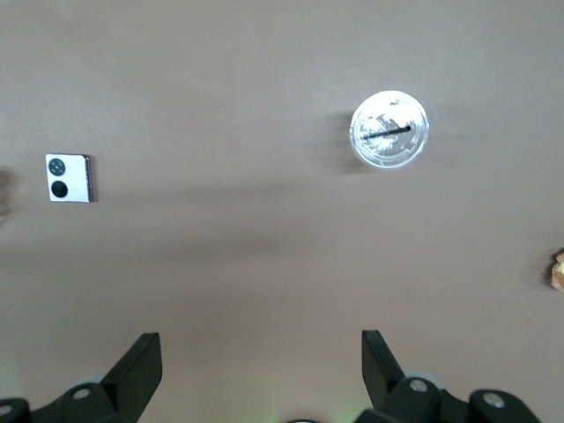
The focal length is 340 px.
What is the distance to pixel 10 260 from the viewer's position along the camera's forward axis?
0.681 m

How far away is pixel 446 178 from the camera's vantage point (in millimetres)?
574

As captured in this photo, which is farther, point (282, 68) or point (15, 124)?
point (15, 124)

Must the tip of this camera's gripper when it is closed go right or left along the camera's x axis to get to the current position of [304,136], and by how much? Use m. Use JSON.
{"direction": "right", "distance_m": 0.045}

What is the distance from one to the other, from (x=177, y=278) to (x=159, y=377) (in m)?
0.534

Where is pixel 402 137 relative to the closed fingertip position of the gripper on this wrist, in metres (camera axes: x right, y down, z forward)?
(0.162, -0.156, 0.271)

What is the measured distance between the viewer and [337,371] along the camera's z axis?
67.4cm

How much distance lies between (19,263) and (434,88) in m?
0.842

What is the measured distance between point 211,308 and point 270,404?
0.242m

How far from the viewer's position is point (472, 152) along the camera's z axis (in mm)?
561

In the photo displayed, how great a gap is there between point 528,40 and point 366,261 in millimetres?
429

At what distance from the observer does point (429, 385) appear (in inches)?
4.06

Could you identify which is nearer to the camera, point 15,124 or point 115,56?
point 115,56

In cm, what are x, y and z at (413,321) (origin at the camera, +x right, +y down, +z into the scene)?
(24.3, 20.3, 63.6)

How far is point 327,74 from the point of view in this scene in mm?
552

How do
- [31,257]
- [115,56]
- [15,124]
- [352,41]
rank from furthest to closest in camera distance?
[31,257]
[15,124]
[115,56]
[352,41]

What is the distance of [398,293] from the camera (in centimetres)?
62.7

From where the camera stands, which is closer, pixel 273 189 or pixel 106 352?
pixel 273 189

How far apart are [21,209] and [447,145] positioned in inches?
31.12

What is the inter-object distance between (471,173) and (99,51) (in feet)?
2.176

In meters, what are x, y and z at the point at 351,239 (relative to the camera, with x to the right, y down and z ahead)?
(0.120, 0.047, 0.611)

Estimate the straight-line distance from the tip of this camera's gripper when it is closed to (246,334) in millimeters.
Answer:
545

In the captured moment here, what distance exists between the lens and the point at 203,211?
623 mm

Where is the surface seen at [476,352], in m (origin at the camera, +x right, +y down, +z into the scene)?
(0.364, 0.264, 0.640)

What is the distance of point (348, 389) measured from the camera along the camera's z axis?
682 mm

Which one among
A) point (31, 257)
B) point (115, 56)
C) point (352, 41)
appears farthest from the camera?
point (31, 257)

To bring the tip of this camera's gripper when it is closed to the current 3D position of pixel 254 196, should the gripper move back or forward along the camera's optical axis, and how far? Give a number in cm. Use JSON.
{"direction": "forward", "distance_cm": 44.5}
